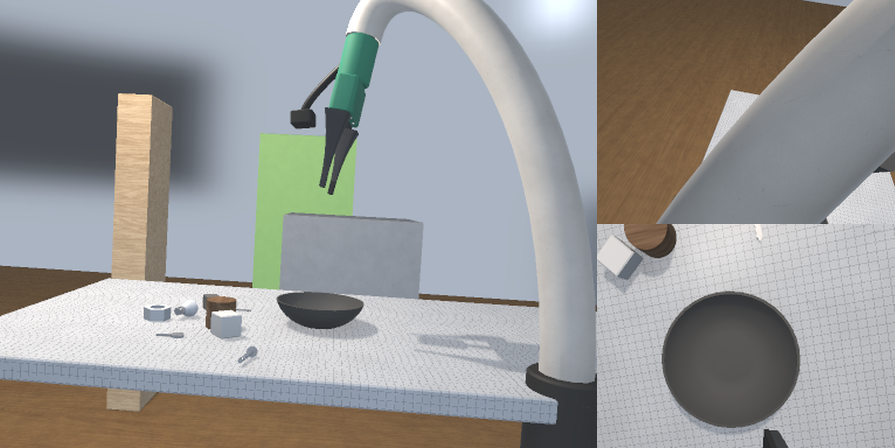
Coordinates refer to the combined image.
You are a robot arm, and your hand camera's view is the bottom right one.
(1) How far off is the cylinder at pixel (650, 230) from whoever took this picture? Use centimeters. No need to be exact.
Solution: 29 cm
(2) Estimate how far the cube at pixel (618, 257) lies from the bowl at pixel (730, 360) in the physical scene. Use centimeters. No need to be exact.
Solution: 18 cm
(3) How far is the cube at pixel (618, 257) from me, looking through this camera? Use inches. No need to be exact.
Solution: 12 in
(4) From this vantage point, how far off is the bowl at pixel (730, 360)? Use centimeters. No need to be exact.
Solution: 34 cm
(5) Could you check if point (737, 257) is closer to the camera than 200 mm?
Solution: Nope
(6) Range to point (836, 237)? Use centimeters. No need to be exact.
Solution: 34 cm
